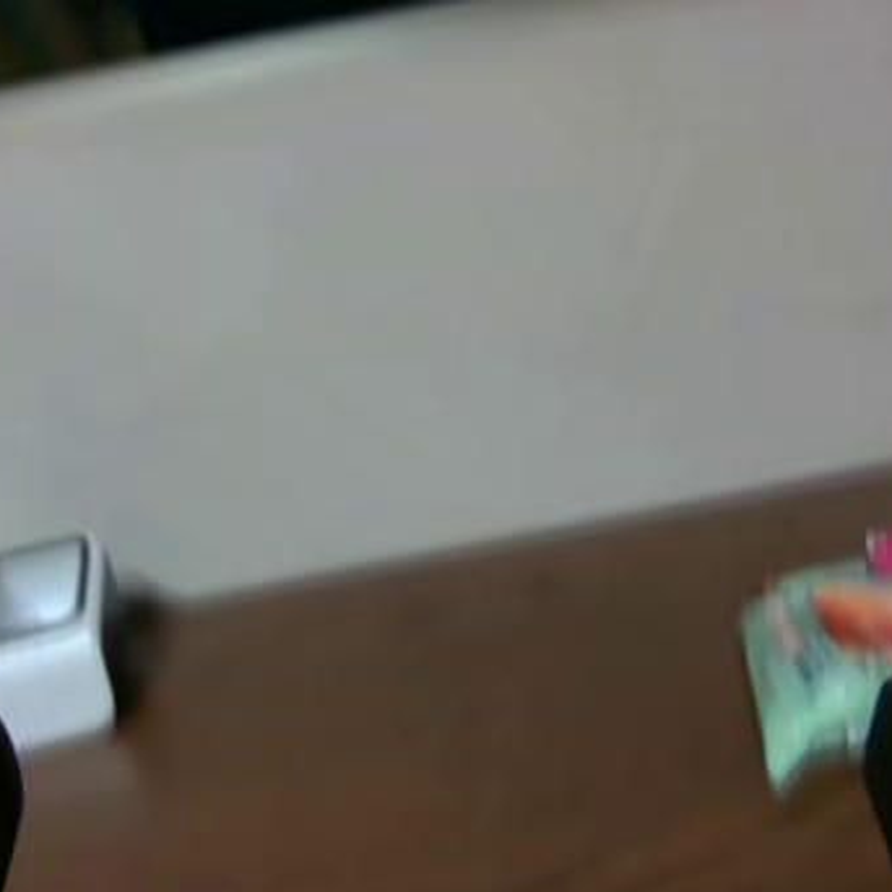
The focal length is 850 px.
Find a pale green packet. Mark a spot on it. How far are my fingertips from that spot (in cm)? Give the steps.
Where the fingertips would meet: at (419, 775), depth ≈ 9.5 cm
Pale green packet: at (820, 680), depth ≈ 37.8 cm
Ahead = object depth − fingertip depth = 37.8 − 9.5 = 28.3 cm
Right of the fingertips ≈ 18.0 cm
Down from the fingertips ≈ 6.2 cm
Straight-line distance = √(ahead² + right² + down²) = √(28.3² + 18.0² + 6.2²) = 34.1 cm
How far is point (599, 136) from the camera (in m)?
0.554
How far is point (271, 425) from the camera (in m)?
0.598
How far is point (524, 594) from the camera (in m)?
0.568
